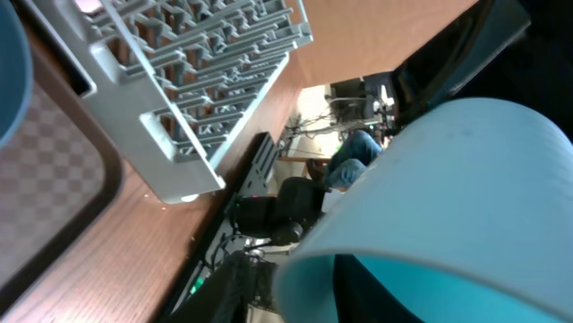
gap between jaw tips and the blue plate at pixel (x=14, y=48)?
(A) 25.8 centimeters (B) 12.2 centimeters
A
Along the viewing direction, how far away is the brown tray at pixel (x=60, y=161)?
(A) 53.8 centimeters (B) 13.3 centimeters (C) 108.0 centimeters (D) 26.8 centimeters
D
Am I to the right of the brown tray at pixel (x=60, y=161), meaning I should slide left?
(A) Yes (B) No
A
